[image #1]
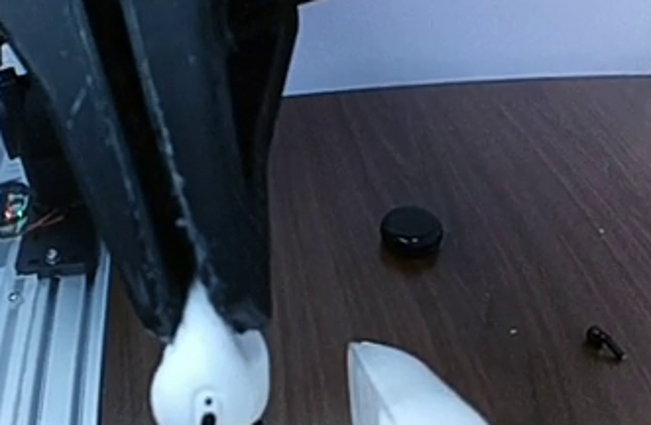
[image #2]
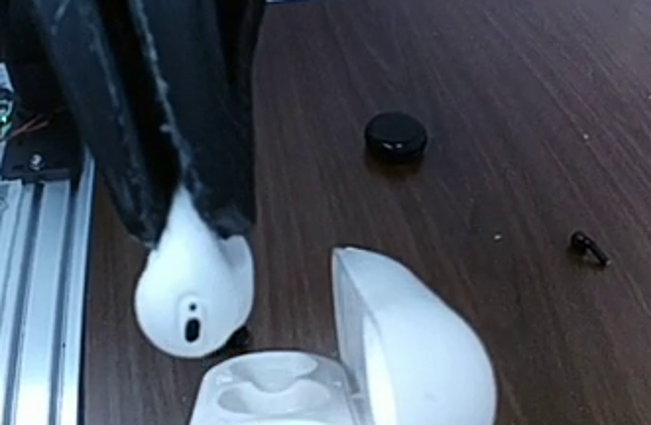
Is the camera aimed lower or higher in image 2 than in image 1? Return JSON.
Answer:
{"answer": "lower"}
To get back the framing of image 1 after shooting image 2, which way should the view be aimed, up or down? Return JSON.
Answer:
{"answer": "up"}
